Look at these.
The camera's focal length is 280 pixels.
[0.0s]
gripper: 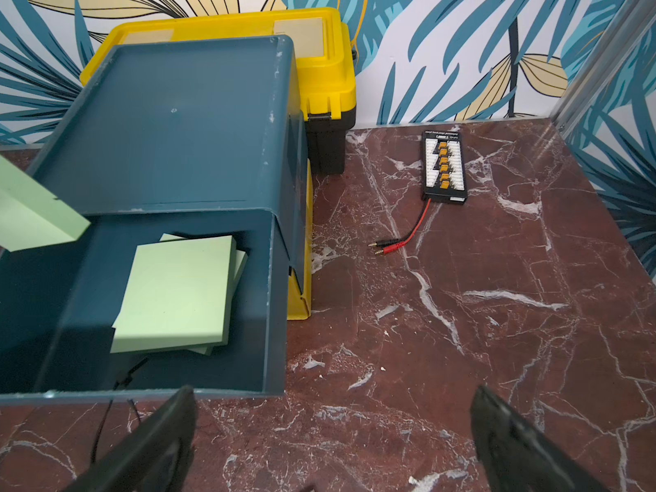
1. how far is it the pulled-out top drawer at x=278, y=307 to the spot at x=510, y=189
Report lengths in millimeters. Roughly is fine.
Just about 450mm.
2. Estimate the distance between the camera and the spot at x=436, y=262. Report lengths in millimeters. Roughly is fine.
About 397mm.
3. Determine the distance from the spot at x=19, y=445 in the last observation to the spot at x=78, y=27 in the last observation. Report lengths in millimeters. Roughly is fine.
About 543mm.
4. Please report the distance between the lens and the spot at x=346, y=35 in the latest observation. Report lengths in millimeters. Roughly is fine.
Estimated at 385mm.
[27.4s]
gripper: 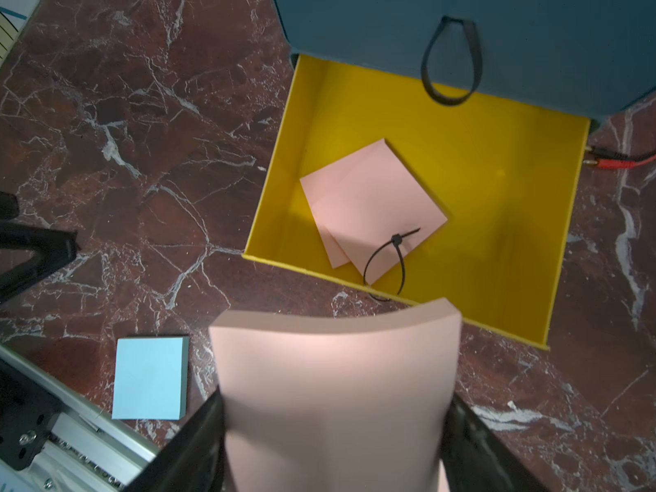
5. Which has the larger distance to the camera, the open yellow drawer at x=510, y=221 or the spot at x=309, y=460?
The open yellow drawer at x=510, y=221 sits farther back.
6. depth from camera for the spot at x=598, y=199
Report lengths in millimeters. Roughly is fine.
284mm or so.
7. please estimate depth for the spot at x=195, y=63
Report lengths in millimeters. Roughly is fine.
Its depth is about 361mm.
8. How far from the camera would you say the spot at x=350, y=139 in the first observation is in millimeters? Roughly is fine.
Estimated at 527mm.
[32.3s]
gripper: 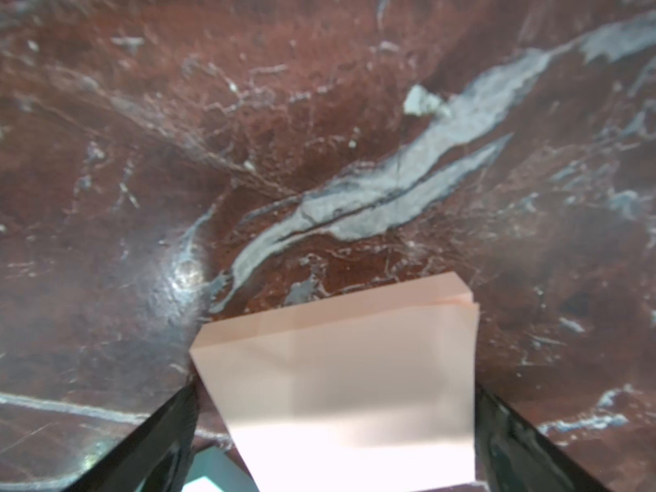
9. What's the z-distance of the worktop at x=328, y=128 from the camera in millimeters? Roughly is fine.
The depth is 65mm.
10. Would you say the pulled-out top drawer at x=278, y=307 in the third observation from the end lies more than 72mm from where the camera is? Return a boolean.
true
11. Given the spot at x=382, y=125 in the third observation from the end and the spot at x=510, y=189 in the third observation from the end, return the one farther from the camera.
The spot at x=382, y=125 in the third observation from the end is further away.
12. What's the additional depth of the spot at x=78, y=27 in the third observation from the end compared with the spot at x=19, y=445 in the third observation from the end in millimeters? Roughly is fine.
Estimated 112mm.
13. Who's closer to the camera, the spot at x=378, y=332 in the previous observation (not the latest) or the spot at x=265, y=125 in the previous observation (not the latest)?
The spot at x=378, y=332 in the previous observation (not the latest) is nearer.
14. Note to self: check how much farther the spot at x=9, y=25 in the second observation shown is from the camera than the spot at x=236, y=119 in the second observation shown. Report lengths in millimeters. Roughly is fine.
The gap is 92mm.
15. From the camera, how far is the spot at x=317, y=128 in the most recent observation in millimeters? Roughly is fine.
It's 65mm away.
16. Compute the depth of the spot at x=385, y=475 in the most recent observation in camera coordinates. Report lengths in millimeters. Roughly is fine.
Roughly 99mm from the viewpoint.
